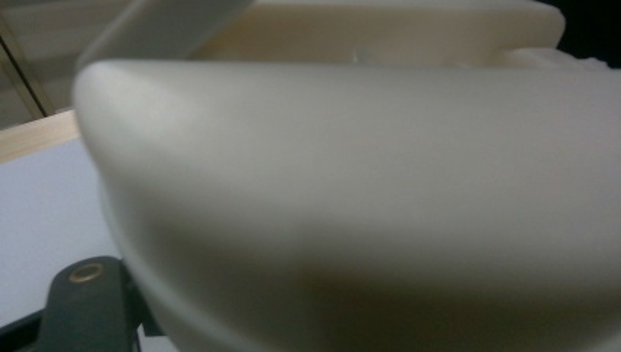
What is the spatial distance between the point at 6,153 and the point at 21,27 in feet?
3.45

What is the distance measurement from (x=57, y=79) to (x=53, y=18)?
195mm

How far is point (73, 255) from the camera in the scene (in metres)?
0.15

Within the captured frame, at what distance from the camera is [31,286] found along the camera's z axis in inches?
5.55

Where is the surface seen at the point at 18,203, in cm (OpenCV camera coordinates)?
(-16.7, 1.5, 18.0)

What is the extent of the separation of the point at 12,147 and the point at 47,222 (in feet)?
0.48

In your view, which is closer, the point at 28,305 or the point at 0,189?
the point at 28,305

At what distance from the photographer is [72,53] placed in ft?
3.56

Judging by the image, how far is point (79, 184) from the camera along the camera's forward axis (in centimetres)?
19.5

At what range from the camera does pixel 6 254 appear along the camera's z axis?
0.504ft

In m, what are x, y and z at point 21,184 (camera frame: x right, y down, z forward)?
(-0.178, 0.005, 0.193)

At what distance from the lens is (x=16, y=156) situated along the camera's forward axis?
0.831 ft

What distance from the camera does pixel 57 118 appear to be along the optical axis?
298mm

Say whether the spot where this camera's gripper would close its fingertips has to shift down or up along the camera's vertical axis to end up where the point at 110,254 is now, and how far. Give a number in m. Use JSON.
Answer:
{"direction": "down", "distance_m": 0.031}

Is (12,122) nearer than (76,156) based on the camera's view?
No

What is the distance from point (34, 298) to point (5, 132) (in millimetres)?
223

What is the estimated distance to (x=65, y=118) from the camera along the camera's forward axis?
0.30 metres

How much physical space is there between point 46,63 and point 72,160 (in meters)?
1.16

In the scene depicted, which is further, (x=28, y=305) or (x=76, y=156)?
(x=76, y=156)

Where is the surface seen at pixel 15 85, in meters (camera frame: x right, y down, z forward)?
(-0.946, -0.290, 1.012)

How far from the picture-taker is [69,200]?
0.602ft

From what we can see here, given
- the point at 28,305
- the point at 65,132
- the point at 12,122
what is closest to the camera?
the point at 28,305

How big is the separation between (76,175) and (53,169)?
1.9 cm

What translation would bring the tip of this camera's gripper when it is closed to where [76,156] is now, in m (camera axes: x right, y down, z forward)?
(-0.170, -0.021, 0.103)

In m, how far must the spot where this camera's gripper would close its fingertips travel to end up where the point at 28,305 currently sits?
0.14

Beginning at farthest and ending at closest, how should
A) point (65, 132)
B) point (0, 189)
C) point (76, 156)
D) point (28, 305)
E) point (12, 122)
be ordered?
point (12, 122)
point (65, 132)
point (76, 156)
point (0, 189)
point (28, 305)
